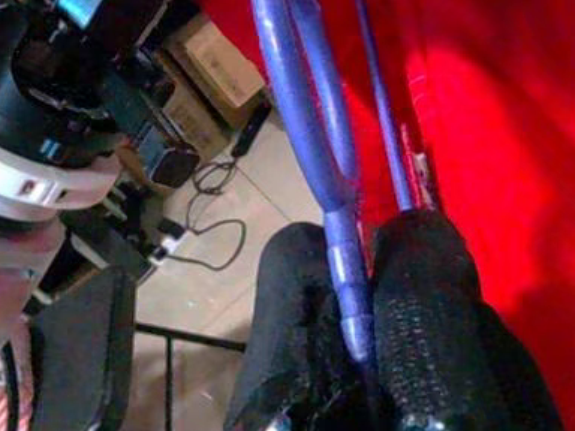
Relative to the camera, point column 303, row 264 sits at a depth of 78 millimetres.
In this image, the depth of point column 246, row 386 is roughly 66 millimetres.
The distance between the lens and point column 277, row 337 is 69 millimetres.
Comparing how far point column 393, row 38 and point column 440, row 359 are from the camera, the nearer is point column 440, row 359.
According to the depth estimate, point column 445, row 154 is 153 millimetres from the camera.
